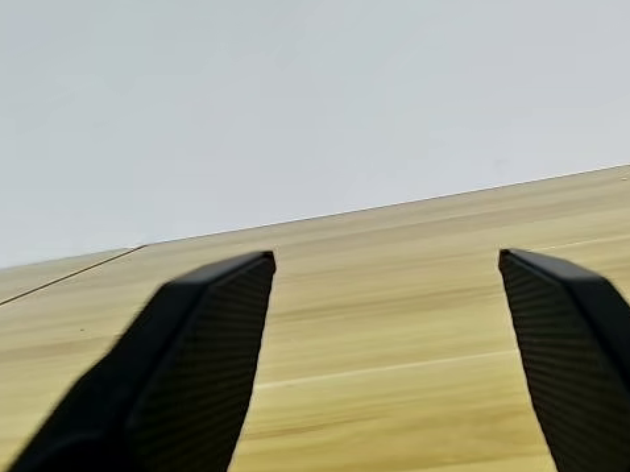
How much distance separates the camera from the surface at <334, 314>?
approximately 349 mm
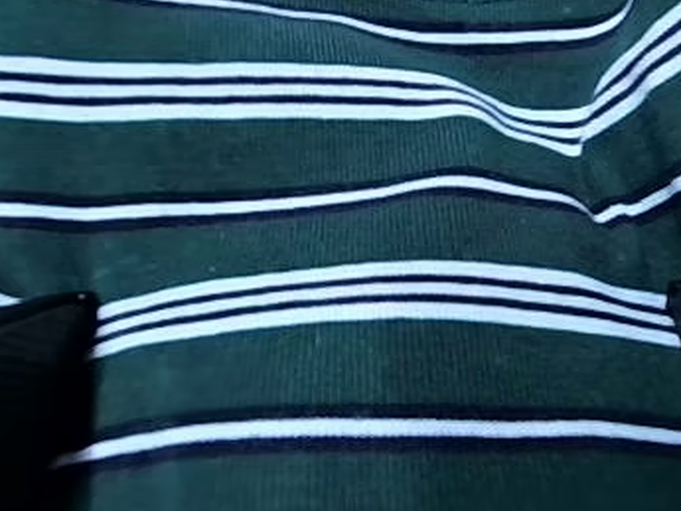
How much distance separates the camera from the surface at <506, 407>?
approximately 80 mm
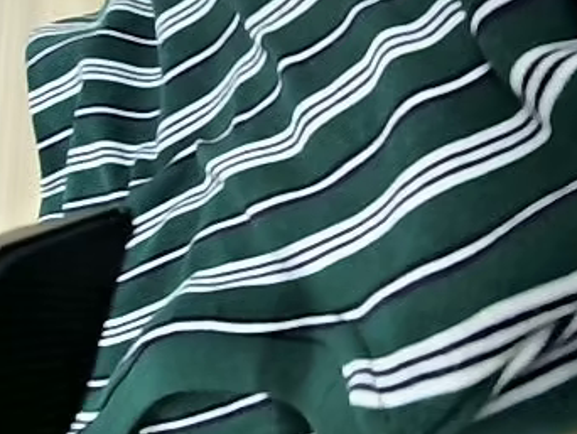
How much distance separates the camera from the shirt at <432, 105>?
approximately 131 mm
